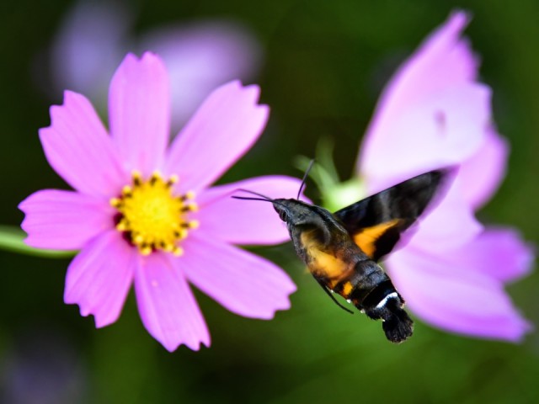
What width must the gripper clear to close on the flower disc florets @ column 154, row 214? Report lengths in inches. 0.6 in.
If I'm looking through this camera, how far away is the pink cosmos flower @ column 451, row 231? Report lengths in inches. 9.6 in.
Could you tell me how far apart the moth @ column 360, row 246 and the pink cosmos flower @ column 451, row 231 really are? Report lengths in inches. 1.3 in.
